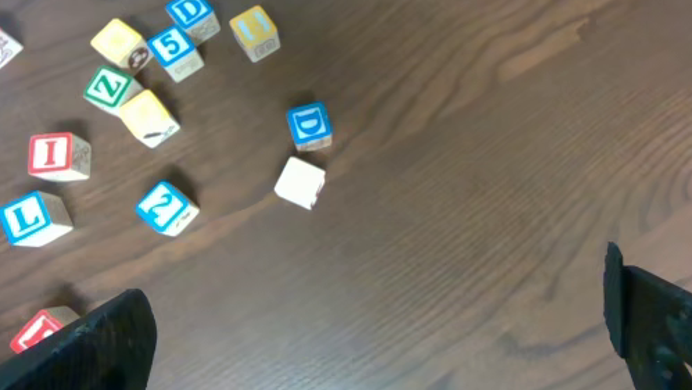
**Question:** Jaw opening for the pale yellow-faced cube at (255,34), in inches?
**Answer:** 1.3

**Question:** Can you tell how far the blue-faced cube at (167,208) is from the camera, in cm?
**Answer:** 34.3

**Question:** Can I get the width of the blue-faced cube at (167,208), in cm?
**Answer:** 4.0

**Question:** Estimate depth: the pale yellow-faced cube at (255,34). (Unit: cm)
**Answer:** 39.0

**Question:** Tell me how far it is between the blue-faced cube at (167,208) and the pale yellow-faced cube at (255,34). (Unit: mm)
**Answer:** 164

